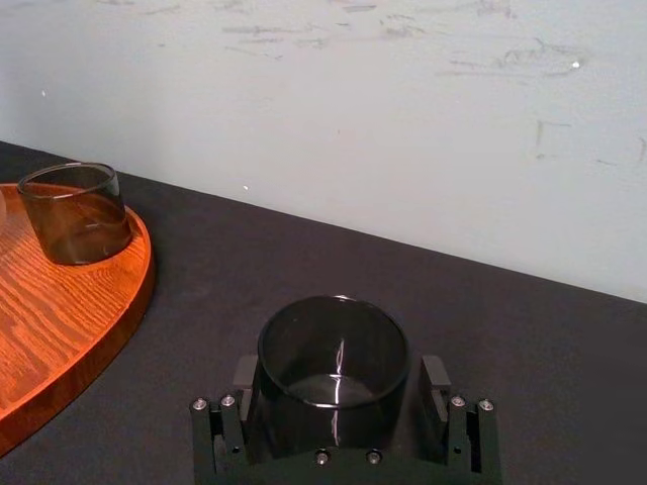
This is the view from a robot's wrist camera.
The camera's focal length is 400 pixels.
The camera is separated from point (205, 320) by 11 in.
Checking point (580, 226) against point (168, 189), the farther from the camera turns out to be point (168, 189).
Ranking point (321, 228) and point (75, 216) by depth, the farther comes out as point (321, 228).
For point (213, 61) versus point (61, 234), closer to the camera is point (61, 234).
